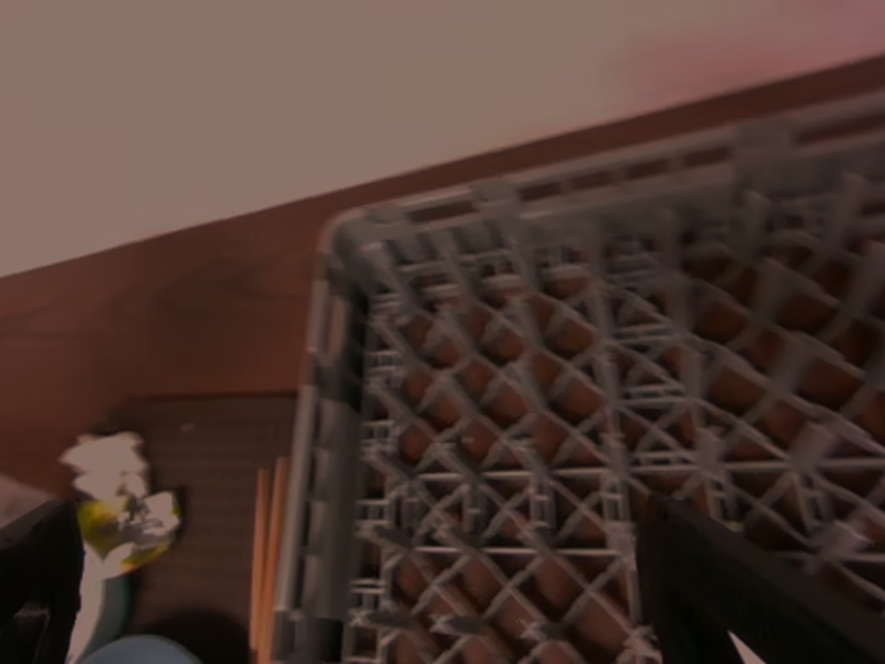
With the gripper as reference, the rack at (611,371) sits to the right.
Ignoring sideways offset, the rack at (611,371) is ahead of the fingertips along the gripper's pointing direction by 325 mm.
